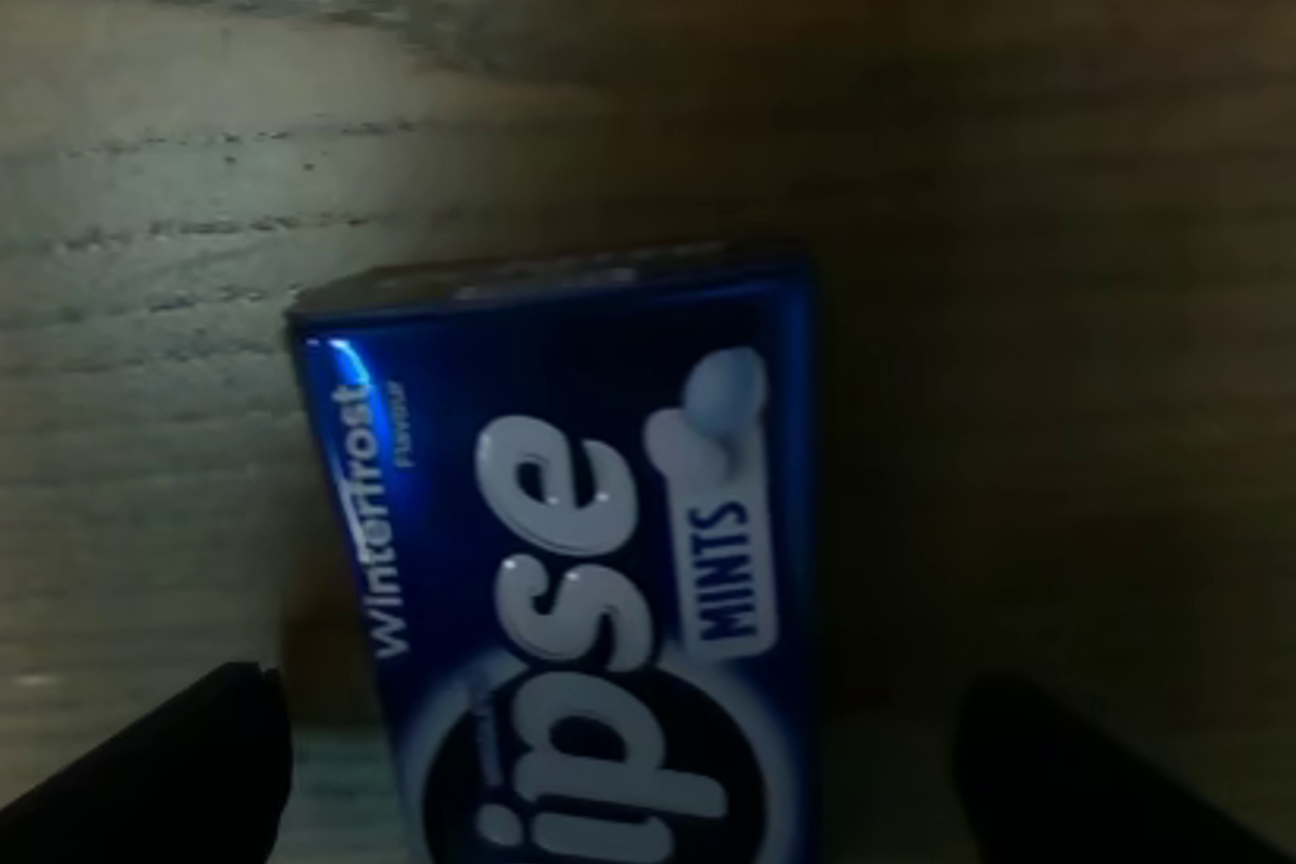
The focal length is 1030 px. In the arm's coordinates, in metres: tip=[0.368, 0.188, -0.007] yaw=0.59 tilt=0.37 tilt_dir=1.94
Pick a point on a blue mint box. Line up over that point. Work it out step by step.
Blue mint box: pixel (581, 603)
Going straight down, the gripper lands at: (645, 662)
Error right in the image ≈ -0.005 m
Error up in the image ≈ 0.012 m
Image right, in the arm's axes = (cos(yaw), sin(yaw)) = (cos(0.59), sin(0.59)) = (0.831, 0.556)
Image up, in the arm's axes = (-sin(yaw), cos(yaw)) = (-0.556, 0.831)
Move = error right × image right + error up × image up = -0.005 × (0.831, 0.556) + 0.012 × (-0.556, 0.831) = (-0.011, 0.007) m
Goal = tip + move = (0.368, 0.188) + (-0.011, 0.007) = (0.357, 0.195) m
Length of the move = √((-0.011)² + 0.007²) = 0.013 m
Already lined up (within 0.02 m)? 0.013 < 0.02, so yes
